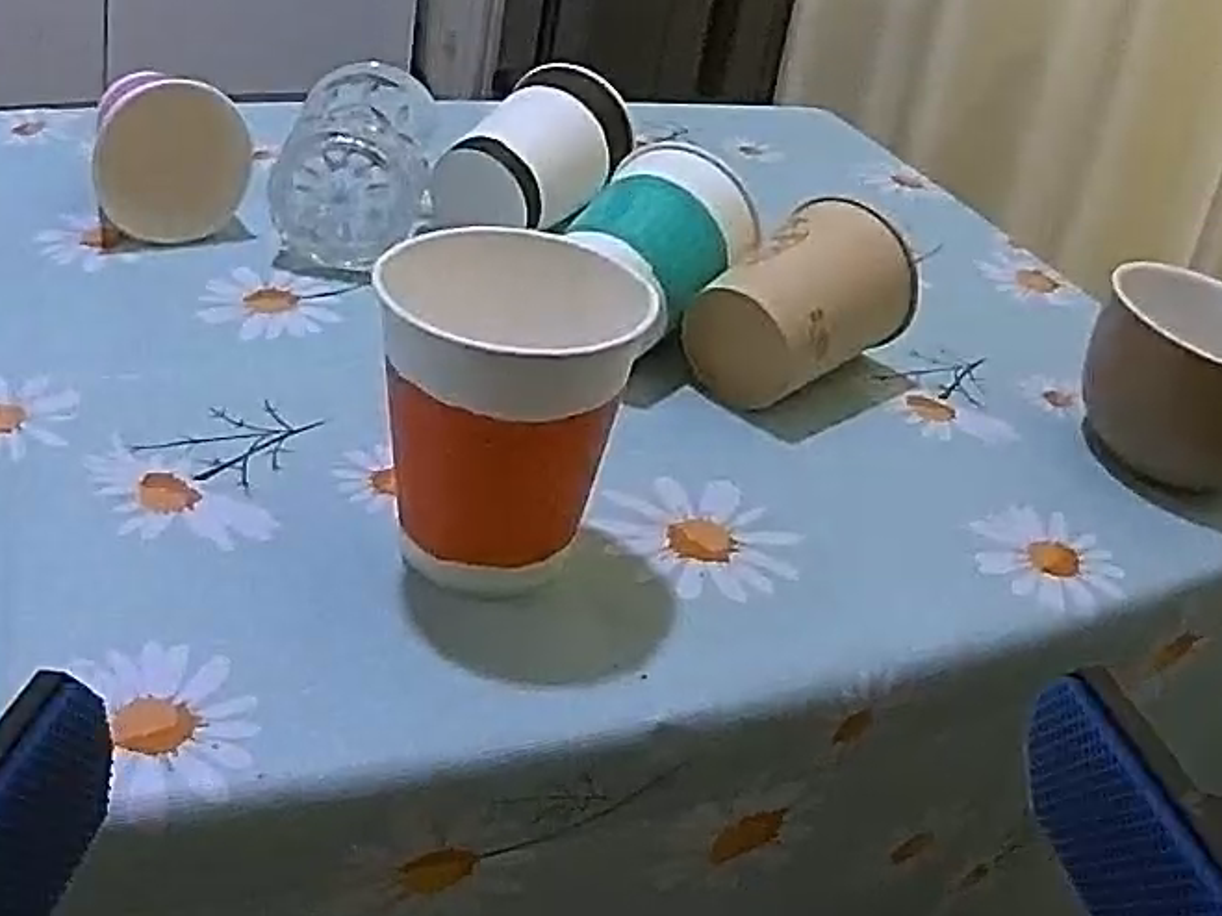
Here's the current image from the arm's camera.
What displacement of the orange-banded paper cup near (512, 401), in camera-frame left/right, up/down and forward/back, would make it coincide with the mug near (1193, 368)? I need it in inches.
right by 10.1, up by 0.3, forward by 4.3
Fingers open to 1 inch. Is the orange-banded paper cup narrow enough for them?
No.
